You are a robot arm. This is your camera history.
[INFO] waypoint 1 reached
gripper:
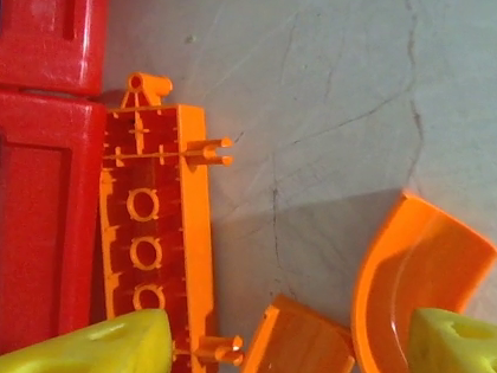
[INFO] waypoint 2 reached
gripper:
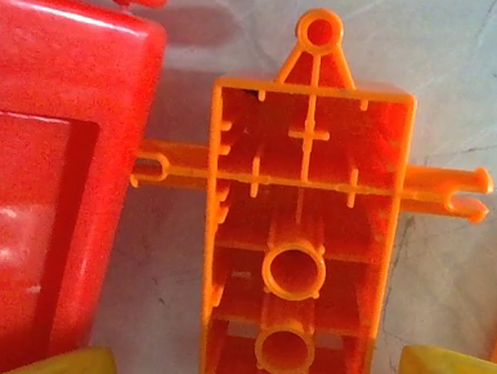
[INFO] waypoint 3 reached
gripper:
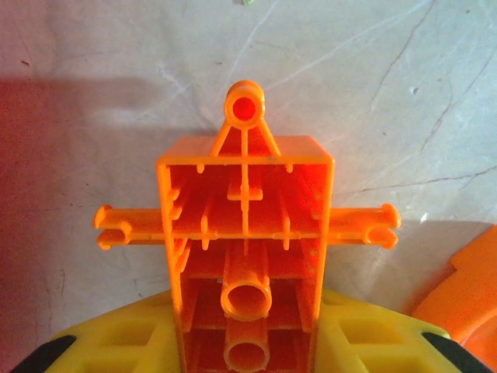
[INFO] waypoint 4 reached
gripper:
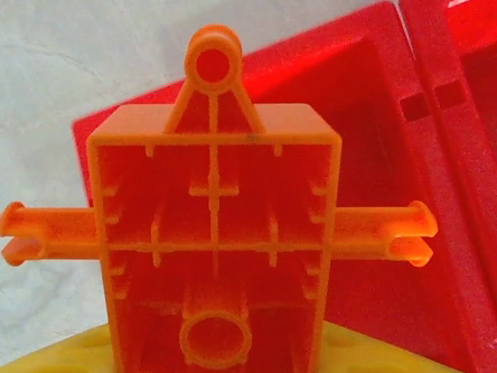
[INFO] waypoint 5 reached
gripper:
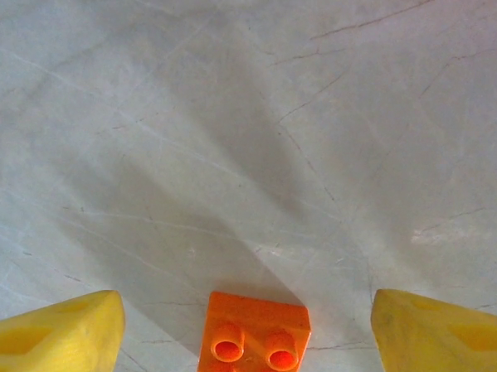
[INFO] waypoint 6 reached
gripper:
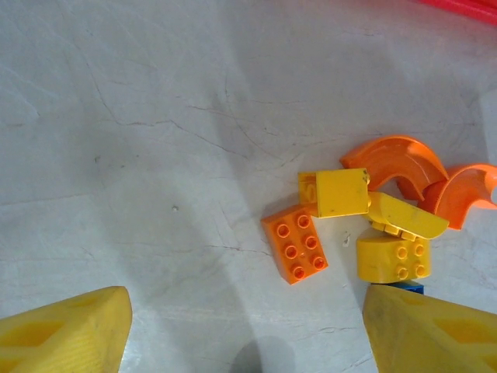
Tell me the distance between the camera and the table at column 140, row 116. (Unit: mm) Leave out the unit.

206

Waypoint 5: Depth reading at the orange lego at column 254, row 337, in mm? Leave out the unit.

96

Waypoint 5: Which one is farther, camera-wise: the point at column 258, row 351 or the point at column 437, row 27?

point at column 258, row 351

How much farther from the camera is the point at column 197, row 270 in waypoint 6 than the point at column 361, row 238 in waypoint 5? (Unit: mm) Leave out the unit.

123

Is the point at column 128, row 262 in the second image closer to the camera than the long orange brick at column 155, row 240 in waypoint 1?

Yes

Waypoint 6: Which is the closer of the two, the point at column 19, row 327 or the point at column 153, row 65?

point at column 19, row 327

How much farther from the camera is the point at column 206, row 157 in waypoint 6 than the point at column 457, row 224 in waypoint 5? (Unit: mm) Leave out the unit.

126

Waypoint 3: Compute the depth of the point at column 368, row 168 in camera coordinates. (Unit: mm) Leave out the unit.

77

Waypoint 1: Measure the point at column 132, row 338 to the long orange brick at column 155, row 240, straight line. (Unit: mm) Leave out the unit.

76

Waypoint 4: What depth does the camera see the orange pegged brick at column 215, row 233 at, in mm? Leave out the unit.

60

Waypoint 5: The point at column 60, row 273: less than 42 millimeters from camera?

No

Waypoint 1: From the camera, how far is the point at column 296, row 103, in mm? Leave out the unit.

158

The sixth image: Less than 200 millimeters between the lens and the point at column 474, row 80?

No

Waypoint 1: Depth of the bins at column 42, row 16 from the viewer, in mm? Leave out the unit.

136

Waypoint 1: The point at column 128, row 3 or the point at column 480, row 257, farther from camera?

point at column 128, row 3

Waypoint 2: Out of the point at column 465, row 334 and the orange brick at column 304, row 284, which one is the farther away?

point at column 465, row 334

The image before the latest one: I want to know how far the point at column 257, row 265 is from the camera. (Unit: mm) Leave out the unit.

99

